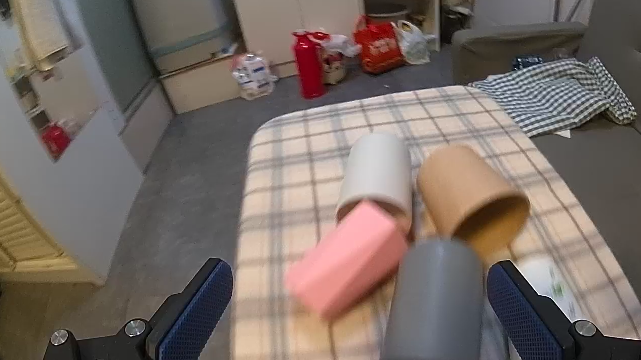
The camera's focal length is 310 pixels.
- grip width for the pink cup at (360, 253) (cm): 6
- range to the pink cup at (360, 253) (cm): 24
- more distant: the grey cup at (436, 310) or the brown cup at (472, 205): brown cup
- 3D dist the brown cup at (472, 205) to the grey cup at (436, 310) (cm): 9
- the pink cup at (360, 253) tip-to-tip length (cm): 10
